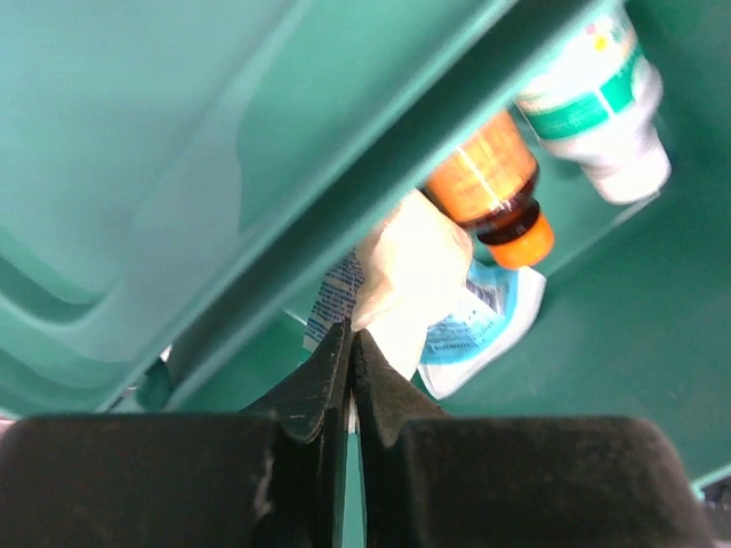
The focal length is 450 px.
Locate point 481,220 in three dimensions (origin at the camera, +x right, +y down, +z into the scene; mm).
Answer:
(50, -23, 180)

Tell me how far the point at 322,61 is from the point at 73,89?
6.3cm

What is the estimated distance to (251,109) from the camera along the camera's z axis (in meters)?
0.097

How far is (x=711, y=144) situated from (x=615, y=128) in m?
0.051

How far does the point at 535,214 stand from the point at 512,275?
0.039 m

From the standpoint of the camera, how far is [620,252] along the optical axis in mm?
224

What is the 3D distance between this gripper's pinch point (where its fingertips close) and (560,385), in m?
0.111

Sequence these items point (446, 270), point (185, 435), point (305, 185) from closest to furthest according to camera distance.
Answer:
point (185, 435), point (305, 185), point (446, 270)

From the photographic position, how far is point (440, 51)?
0.083 metres

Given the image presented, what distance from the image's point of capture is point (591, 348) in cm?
20.2

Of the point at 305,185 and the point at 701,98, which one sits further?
the point at 701,98

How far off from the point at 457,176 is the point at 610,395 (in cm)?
11.1

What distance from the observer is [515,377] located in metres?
0.219

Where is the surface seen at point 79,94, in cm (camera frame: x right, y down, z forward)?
(-6.7, -4.4, 10.6)

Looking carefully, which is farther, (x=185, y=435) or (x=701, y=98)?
(x=701, y=98)

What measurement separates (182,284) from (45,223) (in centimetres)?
4.6

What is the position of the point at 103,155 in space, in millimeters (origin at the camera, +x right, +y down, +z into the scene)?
(-64, -30, 111)

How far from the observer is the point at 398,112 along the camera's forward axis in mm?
87

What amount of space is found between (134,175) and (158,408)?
2.33 inches

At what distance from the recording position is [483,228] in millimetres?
187

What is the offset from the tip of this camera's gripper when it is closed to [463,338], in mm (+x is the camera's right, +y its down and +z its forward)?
(52, 10, 65)

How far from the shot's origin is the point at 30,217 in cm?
12.0

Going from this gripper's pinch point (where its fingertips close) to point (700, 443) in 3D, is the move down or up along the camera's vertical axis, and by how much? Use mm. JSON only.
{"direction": "down", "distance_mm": 39}

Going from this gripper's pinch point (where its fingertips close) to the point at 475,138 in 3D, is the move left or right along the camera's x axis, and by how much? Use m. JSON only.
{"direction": "right", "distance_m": 0.045}

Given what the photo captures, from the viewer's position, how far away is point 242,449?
0.032 metres

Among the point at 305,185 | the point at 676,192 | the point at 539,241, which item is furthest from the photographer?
the point at 676,192
